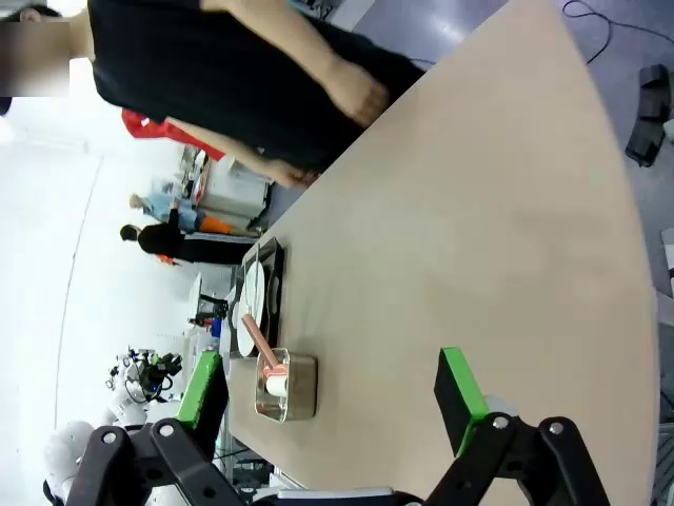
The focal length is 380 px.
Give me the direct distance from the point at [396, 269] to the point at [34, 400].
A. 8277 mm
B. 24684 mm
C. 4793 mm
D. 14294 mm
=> C
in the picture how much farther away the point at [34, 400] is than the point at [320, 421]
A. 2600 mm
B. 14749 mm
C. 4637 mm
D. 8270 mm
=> A
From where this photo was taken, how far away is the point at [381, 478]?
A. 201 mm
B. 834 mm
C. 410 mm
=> C
